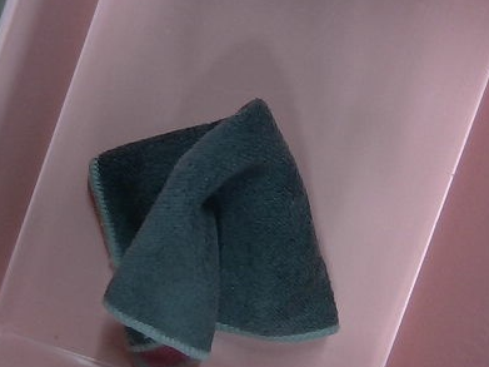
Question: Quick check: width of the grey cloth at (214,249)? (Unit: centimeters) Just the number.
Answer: 10.1

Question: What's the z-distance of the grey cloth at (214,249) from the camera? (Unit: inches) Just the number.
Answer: 11.2

